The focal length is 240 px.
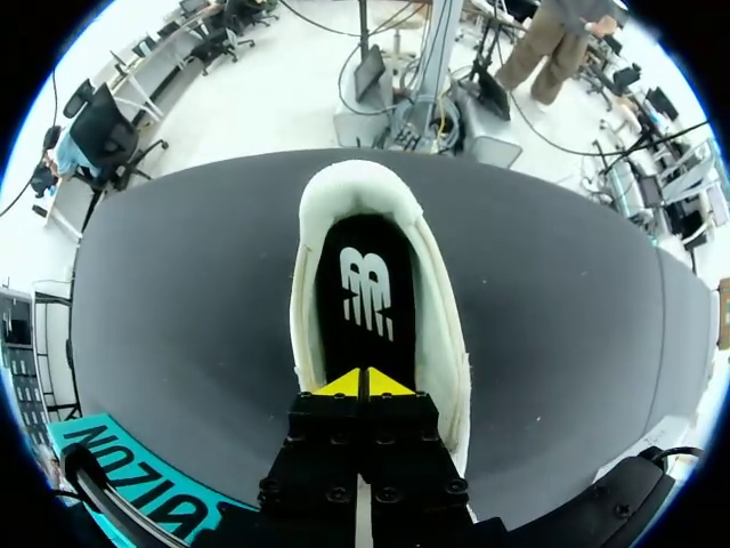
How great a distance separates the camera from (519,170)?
1044 millimetres

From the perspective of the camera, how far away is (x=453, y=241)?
0.198 meters

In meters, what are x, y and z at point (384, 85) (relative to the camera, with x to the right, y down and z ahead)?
(0.084, -0.838, 0.782)

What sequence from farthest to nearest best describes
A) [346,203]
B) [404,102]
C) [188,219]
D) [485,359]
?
1. [404,102]
2. [188,219]
3. [485,359]
4. [346,203]

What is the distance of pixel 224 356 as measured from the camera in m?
0.187

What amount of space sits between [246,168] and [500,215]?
270mm

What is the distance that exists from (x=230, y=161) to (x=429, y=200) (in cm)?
22.9

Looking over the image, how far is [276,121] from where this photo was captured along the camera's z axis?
1.148 m

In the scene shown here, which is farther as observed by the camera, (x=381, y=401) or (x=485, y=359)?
(x=485, y=359)

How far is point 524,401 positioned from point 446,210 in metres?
0.195

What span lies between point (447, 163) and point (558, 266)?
15.7 cm

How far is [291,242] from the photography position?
20.4 centimetres

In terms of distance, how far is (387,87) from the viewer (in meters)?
0.782

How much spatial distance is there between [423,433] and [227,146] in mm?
1626

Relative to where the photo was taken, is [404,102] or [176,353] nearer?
[176,353]

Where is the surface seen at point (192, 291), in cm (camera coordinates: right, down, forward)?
(-17.7, 1.2, 20.0)

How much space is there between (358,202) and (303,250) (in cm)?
3.5

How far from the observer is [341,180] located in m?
0.094

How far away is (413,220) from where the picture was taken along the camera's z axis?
4.02 inches

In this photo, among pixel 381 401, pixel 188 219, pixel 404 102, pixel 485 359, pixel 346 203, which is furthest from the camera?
pixel 404 102

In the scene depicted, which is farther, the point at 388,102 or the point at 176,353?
the point at 388,102

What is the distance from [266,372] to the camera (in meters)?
0.183

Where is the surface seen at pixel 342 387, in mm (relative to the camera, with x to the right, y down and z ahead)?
(-9, 44, 91)
